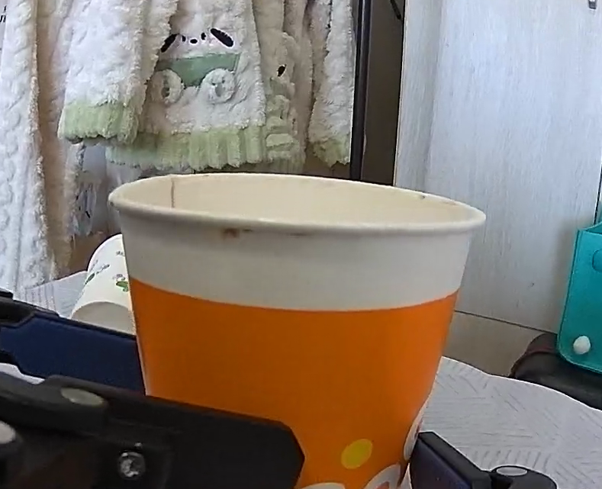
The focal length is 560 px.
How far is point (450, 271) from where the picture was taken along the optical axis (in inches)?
4.30

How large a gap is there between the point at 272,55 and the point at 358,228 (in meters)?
0.804

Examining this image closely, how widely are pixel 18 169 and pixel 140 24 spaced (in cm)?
36.6

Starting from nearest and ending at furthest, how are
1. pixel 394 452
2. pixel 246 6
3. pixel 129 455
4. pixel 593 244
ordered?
pixel 129 455 → pixel 394 452 → pixel 593 244 → pixel 246 6

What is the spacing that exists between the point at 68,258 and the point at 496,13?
867 mm

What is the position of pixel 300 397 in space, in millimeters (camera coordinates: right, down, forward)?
(0, 28, 103)

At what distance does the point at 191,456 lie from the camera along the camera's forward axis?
0.091m

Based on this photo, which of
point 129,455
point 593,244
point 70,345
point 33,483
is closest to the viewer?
point 33,483

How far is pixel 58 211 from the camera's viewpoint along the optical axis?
0.948 meters

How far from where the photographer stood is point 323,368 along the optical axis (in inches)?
4.00

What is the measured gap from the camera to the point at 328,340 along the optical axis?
0.100 metres

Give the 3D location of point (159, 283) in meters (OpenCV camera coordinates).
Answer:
(-0.027, 0.007, 0.105)

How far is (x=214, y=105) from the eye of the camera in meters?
0.764

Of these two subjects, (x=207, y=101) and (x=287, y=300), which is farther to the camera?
(x=207, y=101)

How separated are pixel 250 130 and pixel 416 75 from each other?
340 millimetres

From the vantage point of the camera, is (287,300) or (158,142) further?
(158,142)

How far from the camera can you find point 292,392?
4.02 inches

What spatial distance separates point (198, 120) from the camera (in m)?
0.766

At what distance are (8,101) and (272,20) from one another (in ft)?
1.482

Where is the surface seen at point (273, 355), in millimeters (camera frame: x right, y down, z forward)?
(-5, 20, 100)

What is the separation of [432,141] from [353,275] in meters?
0.899

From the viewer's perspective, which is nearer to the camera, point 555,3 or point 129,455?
point 129,455

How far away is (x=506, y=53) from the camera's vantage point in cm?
86.1
